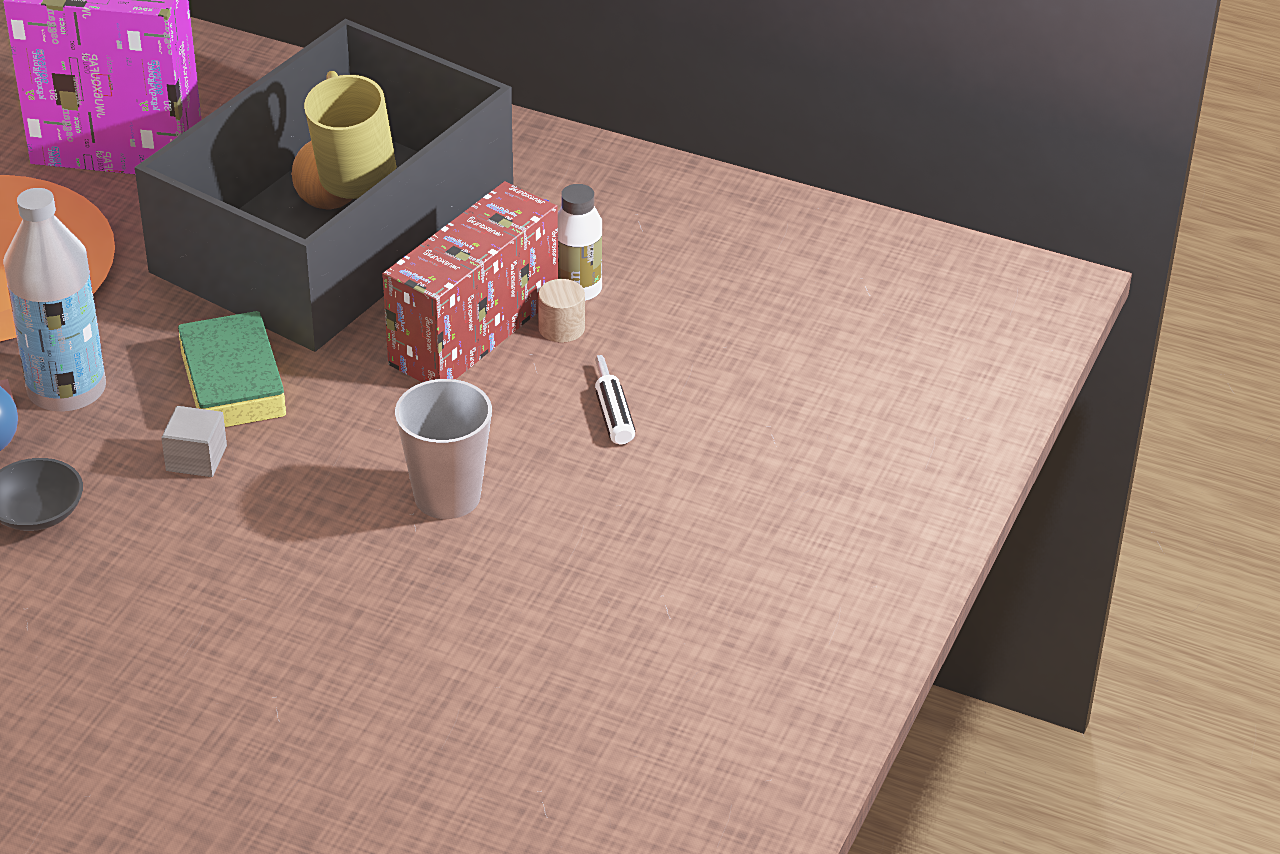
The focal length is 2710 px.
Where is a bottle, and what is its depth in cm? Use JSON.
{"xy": [580, 239], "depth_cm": 245.3}
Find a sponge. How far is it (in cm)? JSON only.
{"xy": [232, 368], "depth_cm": 237.2}
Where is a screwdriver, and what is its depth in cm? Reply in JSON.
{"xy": [613, 405], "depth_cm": 235.8}
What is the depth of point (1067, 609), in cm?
303.5
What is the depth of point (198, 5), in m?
3.023
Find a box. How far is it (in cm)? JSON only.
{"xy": [470, 284], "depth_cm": 236.8}
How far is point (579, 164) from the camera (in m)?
2.660
